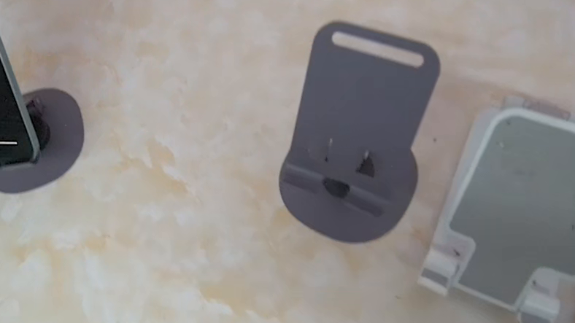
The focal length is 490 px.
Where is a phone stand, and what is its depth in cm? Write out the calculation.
Location: (350, 163)
Edges: (296, 120), (410, 149)
Size in the image = √((410 − 296)² + (149 − 120)²) = 118 px
Physical size ≈ 5.9 cm
Distance = focal length × physical size ÷ size in the image = 490 × 5.9 ÷ 118 = 24.5 cm
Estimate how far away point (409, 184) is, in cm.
30.9
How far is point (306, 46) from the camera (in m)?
0.365
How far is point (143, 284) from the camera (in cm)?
31.1
